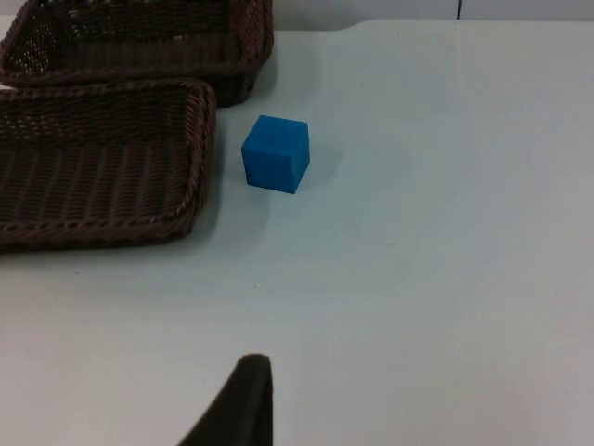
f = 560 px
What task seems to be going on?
It may be picking up the blue cube, perhaps to put it in one of the baskets, but the photo doesn't confirm this.
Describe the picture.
A blue cube sits on a white surface near two dark brown woven baskets at the left, with a black object poking in from the bottom edge.
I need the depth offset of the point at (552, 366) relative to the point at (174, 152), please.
Approx. -16 centimetres.
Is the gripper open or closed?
I can't tell, because only one dark part of what may be the gripper is visible at the bottom edge.
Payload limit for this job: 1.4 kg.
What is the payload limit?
The payload limit is 1.4 kg.
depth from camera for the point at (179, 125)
Approx. 57 centimetres.
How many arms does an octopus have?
An octopus has eight arms.
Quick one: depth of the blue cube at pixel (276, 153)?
Approx. 51 centimetres.
